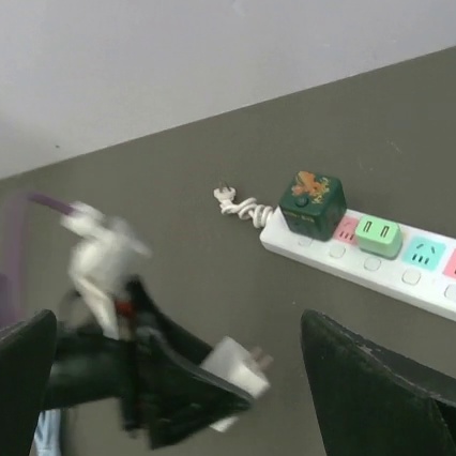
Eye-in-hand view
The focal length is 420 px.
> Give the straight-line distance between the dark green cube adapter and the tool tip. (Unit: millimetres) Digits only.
356
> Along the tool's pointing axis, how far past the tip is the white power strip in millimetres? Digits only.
199
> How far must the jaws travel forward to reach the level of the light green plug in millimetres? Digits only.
219
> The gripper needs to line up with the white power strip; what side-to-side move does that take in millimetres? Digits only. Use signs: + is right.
235
